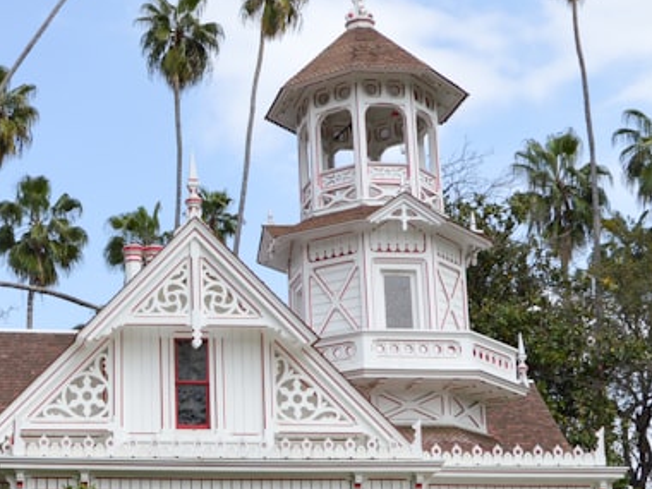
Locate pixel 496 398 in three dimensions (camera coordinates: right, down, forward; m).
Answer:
(3.30, 3.02, 29.75)

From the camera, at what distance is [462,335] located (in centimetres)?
2822

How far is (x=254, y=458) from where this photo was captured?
2215 centimetres

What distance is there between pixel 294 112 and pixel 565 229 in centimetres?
2227

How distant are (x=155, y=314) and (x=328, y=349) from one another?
5361 mm

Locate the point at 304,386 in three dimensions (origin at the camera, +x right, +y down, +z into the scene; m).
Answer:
(-0.35, 2.30, 24.28)

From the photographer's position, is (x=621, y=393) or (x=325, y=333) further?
(x=621, y=393)

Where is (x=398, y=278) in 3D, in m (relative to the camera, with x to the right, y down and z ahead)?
(1.40, 0.67, 29.47)

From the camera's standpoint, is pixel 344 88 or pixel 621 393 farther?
pixel 621 393

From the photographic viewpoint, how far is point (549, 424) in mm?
29851

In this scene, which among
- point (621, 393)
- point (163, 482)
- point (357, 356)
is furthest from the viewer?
point (621, 393)

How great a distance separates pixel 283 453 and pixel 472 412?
7336 millimetres

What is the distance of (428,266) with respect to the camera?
29432 millimetres

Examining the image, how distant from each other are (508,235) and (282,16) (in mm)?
9690

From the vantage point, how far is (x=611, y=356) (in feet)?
142

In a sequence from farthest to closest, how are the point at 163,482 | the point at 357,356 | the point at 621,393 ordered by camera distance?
the point at 621,393, the point at 357,356, the point at 163,482

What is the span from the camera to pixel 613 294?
44.4m

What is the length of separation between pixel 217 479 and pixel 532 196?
1106 inches

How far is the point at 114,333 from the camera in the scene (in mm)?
23958

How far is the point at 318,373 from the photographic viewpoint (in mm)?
24293

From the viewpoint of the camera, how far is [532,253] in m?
48.3

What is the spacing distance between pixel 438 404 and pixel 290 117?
7.12 m
